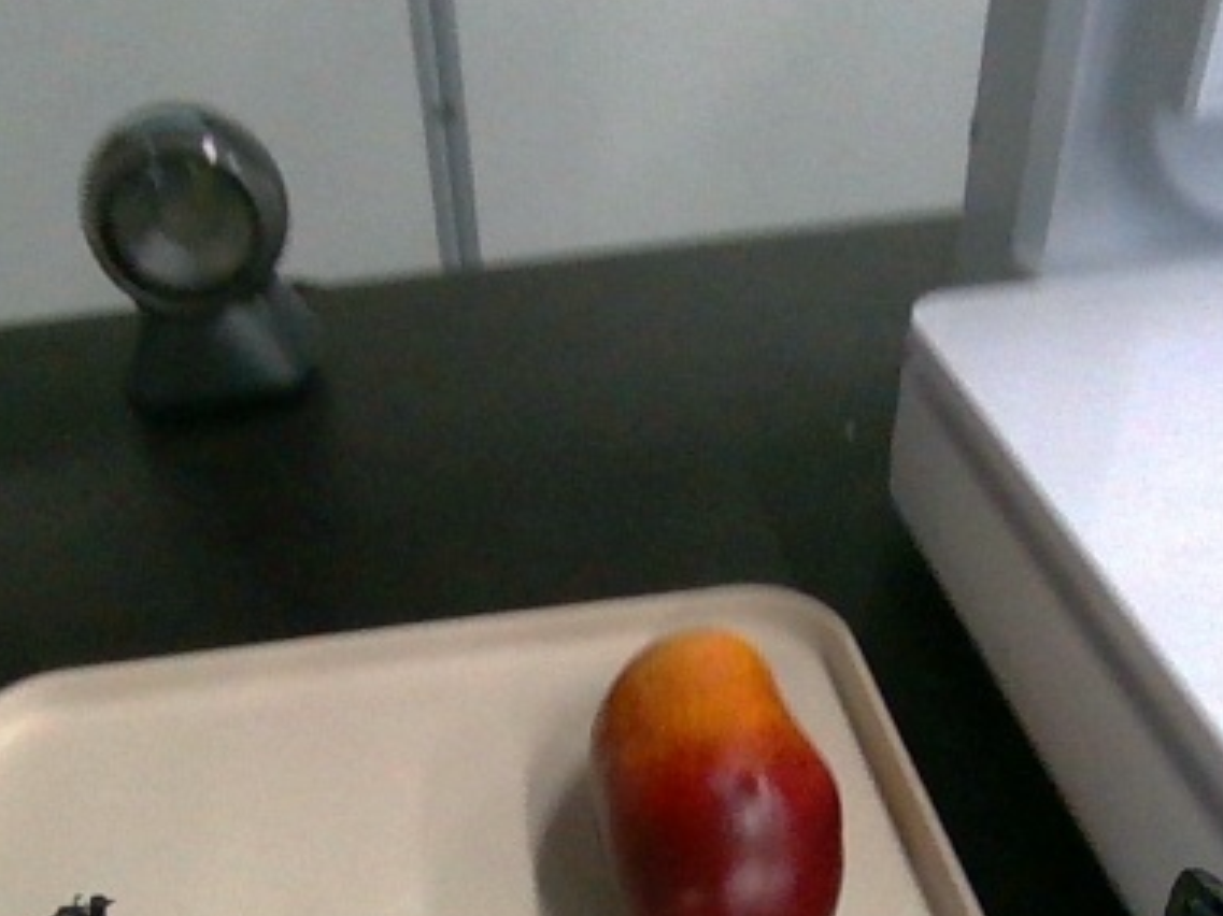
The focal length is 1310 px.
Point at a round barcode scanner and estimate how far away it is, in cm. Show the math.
Position in the image: (182, 195)
Opposite edges: (160, 104), (229, 406)
Size in the image = sqrt((229 - 160)^2 + (406 - 104)^2) = 310 px
Real size ≈ 13.3 cm
Distance = focal length * real size / size in the image = 1310 * 13.3 / 310 = 56.2 cm
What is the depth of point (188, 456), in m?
0.586
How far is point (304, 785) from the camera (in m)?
0.415
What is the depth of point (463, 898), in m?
0.374
